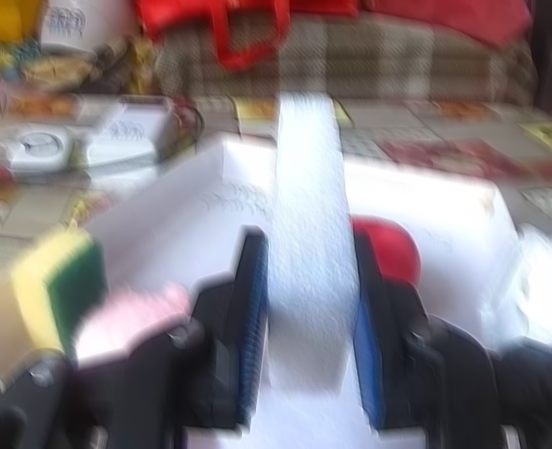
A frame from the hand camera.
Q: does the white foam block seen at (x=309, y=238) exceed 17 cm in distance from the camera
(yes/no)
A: No
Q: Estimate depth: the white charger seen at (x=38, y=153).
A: 40 cm
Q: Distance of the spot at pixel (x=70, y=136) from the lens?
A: 44 cm
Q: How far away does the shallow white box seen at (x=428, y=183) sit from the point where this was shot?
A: 36 cm
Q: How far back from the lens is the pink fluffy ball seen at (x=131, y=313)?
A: 19 cm
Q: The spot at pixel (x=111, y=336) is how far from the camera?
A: 17 cm
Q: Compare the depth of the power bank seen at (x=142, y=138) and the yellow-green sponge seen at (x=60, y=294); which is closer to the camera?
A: The yellow-green sponge
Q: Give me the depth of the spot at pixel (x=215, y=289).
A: 10 cm
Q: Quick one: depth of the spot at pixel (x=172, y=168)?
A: 34 cm
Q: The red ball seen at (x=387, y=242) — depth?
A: 25 cm
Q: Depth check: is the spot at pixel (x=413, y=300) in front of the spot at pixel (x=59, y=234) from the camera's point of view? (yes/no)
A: Yes
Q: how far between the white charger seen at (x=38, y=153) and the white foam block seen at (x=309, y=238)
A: 38 cm
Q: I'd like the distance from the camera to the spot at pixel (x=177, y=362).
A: 8 cm
